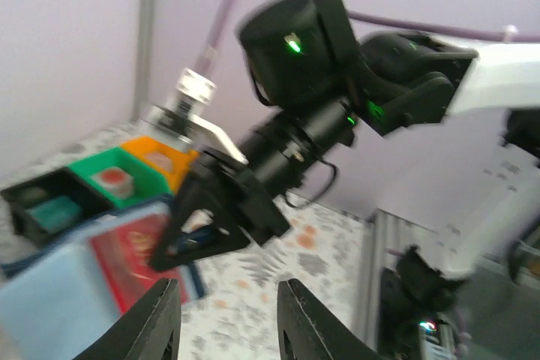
Lining my fingers up with the red credit card at [129, 259] takes a sideways move of 3.0 inches to the left.
